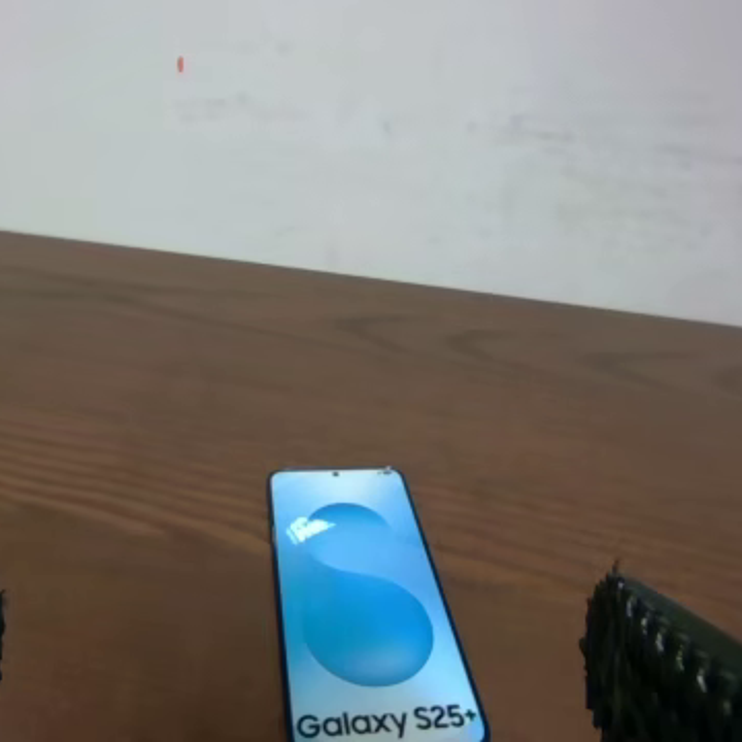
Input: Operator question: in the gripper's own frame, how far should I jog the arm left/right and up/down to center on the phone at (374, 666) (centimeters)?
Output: 3.0 centimetres right, then 15.0 centimetres down
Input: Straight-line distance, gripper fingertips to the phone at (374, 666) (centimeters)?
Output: 19.3 centimetres
